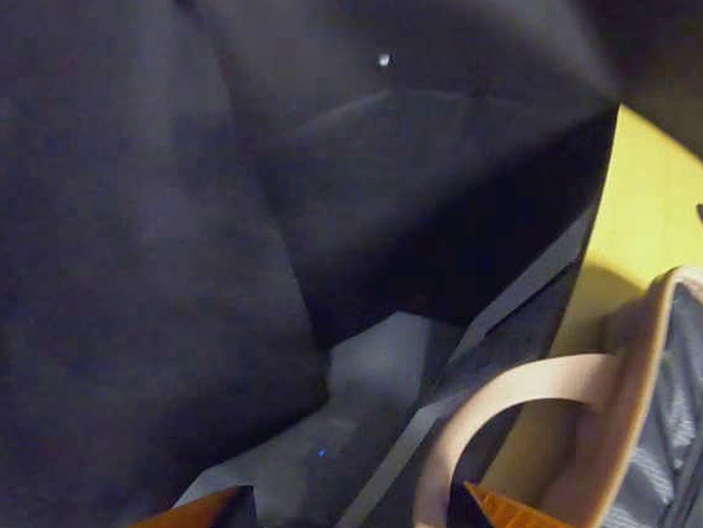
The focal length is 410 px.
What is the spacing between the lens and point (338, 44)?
315 mm

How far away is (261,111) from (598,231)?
0.31 m

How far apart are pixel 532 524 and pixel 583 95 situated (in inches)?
20.11

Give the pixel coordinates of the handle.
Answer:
[470,415]

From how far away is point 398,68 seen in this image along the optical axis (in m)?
0.38

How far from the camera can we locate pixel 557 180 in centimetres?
58.2

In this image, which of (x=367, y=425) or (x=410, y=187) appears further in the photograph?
(x=367, y=425)

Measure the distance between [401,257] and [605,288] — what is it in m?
0.44

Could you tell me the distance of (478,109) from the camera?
0.46m

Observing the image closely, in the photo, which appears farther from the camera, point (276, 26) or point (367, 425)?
point (367, 425)

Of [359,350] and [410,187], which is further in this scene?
[359,350]

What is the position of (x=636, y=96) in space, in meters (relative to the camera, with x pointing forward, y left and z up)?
(0.358, -0.338, 0.249)

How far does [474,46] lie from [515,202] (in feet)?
1.17

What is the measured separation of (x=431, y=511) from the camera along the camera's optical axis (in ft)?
0.46

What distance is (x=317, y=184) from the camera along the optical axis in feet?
1.53

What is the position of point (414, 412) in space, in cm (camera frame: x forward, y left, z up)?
(100.1, -16.7, -44.5)

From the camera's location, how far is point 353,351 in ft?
3.43

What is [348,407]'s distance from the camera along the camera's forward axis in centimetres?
99.1
